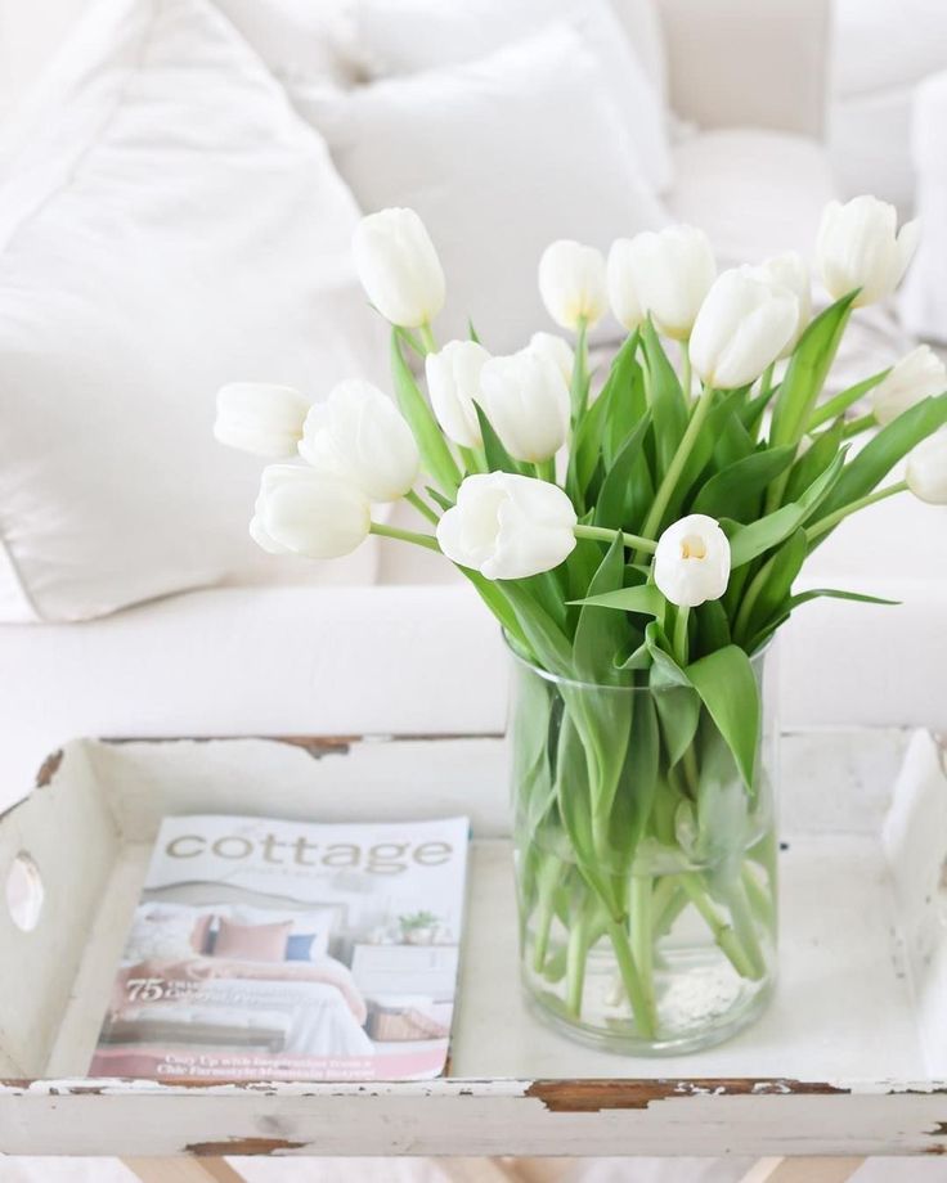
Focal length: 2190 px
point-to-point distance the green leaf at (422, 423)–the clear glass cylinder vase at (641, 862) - 1.0 ft
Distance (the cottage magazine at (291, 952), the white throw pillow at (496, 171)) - 3.3 ft
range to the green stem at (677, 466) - 3.9 ft
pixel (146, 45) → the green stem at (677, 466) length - 3.3 ft
